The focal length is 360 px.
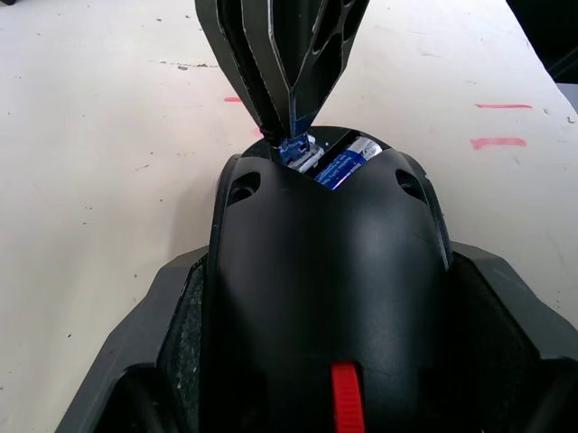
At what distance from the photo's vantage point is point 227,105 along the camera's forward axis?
5.45 inches

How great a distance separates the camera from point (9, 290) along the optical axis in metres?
0.099

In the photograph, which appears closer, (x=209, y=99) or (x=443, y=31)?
(x=209, y=99)

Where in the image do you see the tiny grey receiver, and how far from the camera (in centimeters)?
(300, 151), 9.6 centimeters

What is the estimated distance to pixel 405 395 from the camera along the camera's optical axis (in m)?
0.068

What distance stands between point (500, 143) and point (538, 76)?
5.1 cm

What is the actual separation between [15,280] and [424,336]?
0.110 metres

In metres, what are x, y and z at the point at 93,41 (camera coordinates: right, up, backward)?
(-0.090, 0.081, -0.158)

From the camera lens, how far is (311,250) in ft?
0.258

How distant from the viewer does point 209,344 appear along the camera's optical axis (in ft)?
0.240

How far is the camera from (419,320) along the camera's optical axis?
0.241ft

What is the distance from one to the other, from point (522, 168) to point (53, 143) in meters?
0.169

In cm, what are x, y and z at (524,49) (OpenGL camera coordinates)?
(11.0, 8.1, -16.6)

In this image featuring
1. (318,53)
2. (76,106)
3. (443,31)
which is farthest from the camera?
(443,31)

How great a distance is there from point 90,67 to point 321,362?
15.3 centimetres

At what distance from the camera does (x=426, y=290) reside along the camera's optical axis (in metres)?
0.076

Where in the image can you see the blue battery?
(340, 168)

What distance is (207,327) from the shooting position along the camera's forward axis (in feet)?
0.246

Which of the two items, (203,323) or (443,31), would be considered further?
(443,31)
